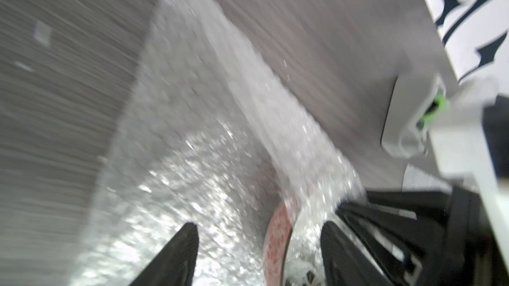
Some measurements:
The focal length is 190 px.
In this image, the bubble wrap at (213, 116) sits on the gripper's left.
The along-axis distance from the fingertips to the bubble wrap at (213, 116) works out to 0.069 metres.
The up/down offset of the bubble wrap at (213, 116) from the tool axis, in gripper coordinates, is 0.029 metres up.
